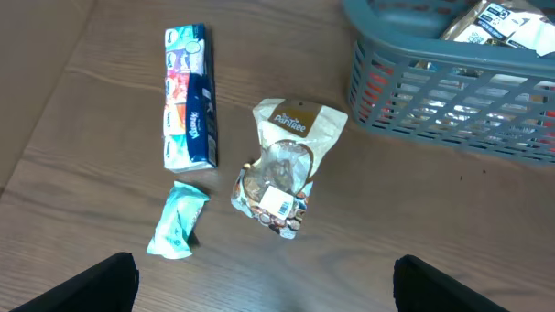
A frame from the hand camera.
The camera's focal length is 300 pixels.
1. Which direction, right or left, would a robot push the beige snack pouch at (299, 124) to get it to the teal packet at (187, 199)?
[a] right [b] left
[b] left
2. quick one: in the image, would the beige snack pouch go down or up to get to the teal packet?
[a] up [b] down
[b] down
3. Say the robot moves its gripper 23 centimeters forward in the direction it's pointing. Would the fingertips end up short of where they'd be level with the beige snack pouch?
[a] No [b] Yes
[b] Yes
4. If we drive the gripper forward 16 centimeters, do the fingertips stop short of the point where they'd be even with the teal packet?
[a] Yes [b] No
[a] Yes
